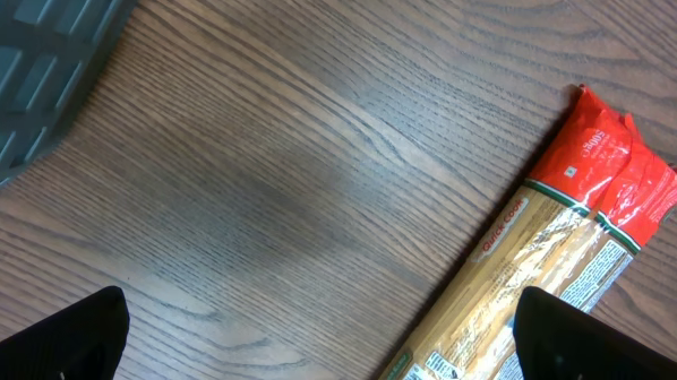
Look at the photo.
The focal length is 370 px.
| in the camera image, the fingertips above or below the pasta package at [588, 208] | Below. |
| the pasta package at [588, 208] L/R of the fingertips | Right. |
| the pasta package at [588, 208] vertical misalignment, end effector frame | 40 millimetres down. |
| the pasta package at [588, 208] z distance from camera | 217 millimetres. |
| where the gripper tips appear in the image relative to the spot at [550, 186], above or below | Below. |
